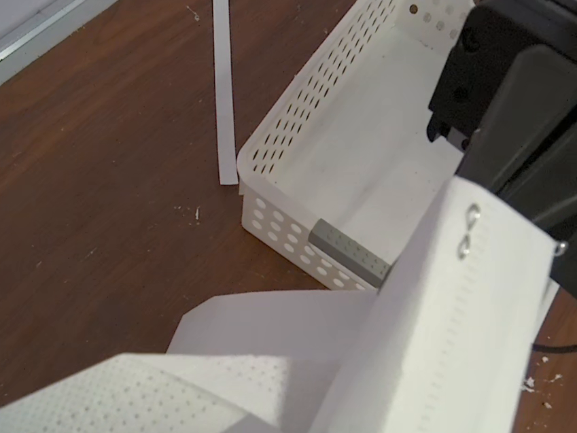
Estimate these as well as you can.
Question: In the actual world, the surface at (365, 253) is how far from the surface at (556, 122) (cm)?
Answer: Approx. 17.3 cm

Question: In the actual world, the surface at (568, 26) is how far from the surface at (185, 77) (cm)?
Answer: Approx. 32.6 cm

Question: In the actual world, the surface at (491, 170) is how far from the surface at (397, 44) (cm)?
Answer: Approx. 39.1 cm

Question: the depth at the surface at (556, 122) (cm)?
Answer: Approx. 13.7 cm

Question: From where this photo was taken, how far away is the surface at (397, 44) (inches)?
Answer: Approx. 19.3 in

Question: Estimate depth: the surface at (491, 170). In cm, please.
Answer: Approx. 12.9 cm

